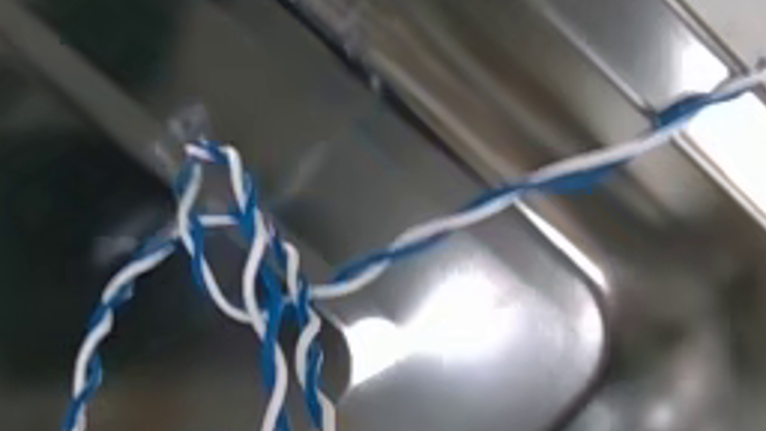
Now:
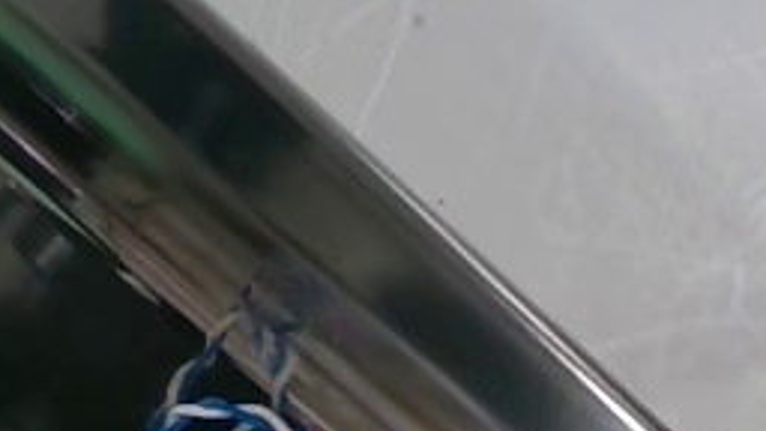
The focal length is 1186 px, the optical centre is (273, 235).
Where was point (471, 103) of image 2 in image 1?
out of view
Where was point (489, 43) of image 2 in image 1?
out of view
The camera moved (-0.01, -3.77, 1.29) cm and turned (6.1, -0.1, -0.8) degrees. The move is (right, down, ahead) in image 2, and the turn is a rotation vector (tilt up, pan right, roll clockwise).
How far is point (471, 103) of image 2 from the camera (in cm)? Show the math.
Match in image 1: out of view, so can't triangulate
Depth by eye ≈ 14.4 cm
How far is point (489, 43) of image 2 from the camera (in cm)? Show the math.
Match in image 1: out of view, so can't triangulate
Depth by eye ≈ 14.3 cm
